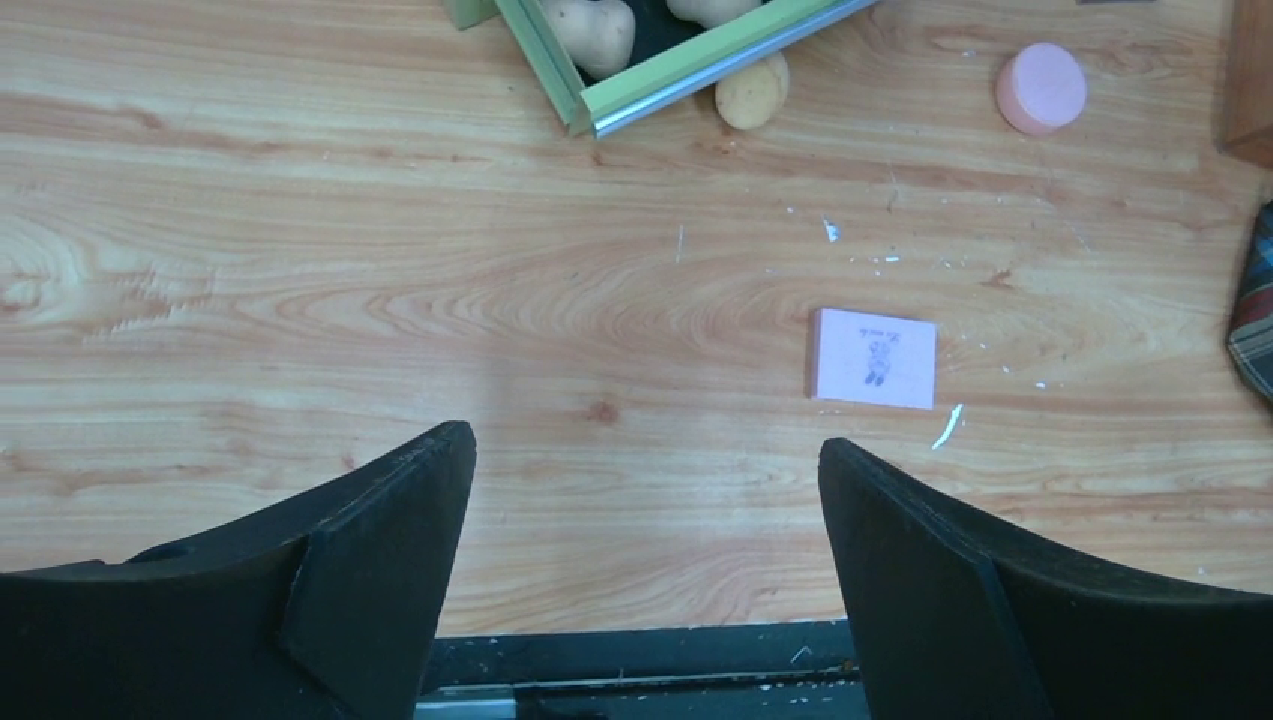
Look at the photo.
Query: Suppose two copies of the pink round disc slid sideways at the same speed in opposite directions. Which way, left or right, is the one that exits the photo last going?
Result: left
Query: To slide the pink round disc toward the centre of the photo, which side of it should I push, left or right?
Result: right
